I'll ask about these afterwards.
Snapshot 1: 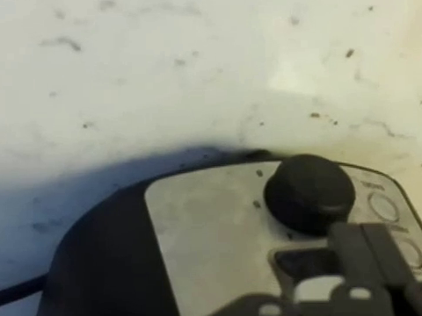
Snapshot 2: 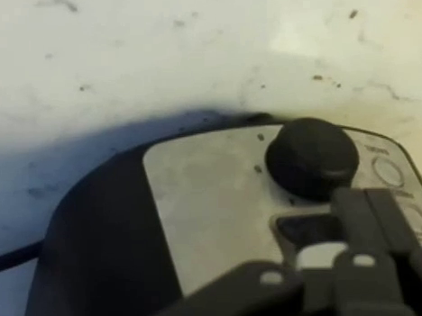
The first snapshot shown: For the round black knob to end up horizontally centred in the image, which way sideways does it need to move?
Left.

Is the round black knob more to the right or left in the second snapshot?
Right.

